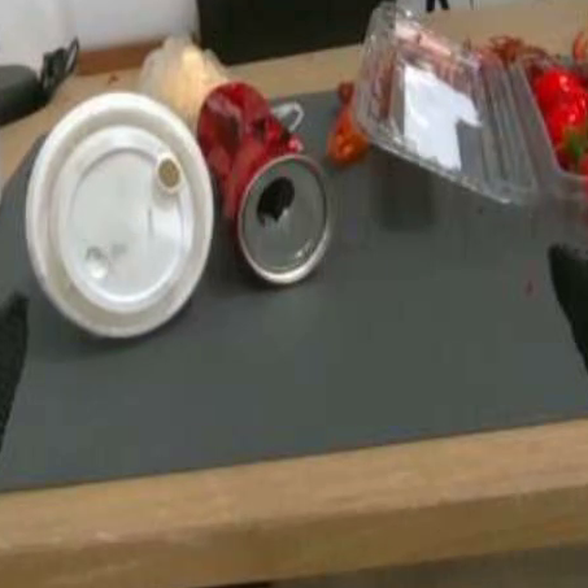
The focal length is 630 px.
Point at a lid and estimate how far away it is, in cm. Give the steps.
Position in the image: (117, 200)
Edge pixels: (25, 215), (213, 215)
Size in the image = 213 - 25 = 188 px
Actual size ≈ 8.8 cm
Distance = focal length · actual size / size in the image = 630 · 8.8 / 188 = 29.5 cm
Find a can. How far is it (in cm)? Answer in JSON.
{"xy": [273, 191], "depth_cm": 32.7}
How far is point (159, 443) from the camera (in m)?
0.253
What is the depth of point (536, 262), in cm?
32.0
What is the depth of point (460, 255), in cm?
33.7
